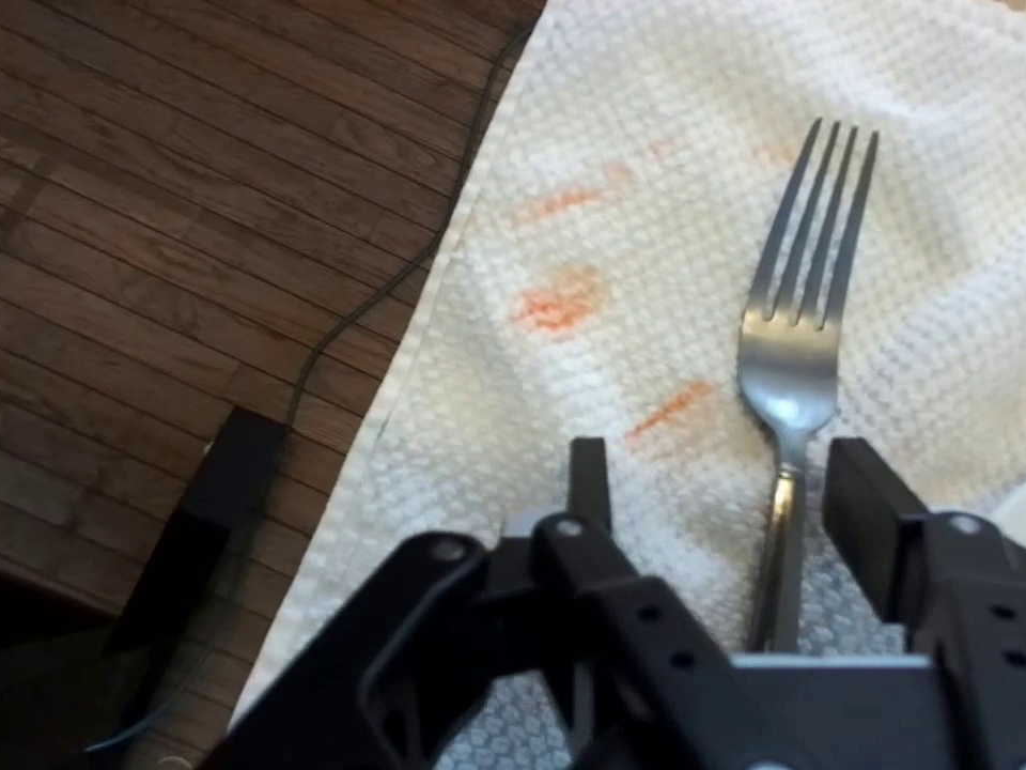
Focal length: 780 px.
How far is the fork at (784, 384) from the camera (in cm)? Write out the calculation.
Actual size ≈ 2.5 cm
Edge pixels: (738, 377), (836, 393)
Size in pixels = sqrt((836 - 738)^2 + (393 - 377)^2) = 99 px
Depth = focal length * actual size / size in pixels = 780 * 2.5 / 99 = 19.7 cm
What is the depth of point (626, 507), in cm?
19.1
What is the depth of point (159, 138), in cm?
114.5
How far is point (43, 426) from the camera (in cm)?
105.4
